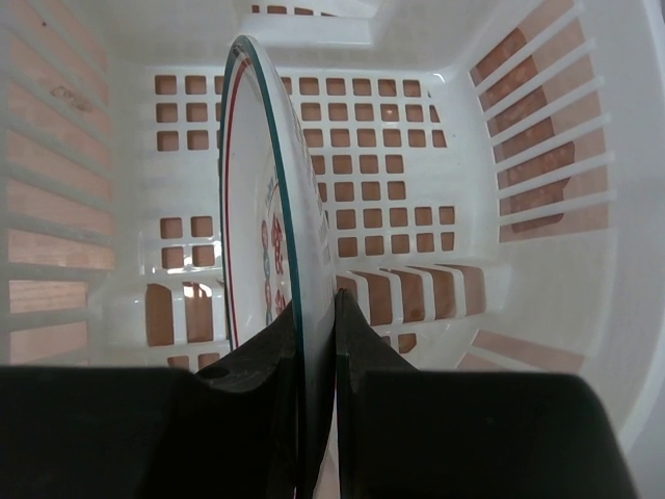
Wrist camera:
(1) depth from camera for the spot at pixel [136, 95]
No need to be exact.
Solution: about 30 cm
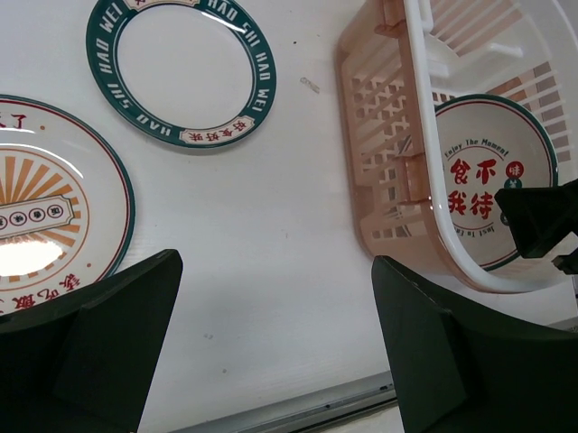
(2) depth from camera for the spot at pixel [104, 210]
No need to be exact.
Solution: about 34 cm
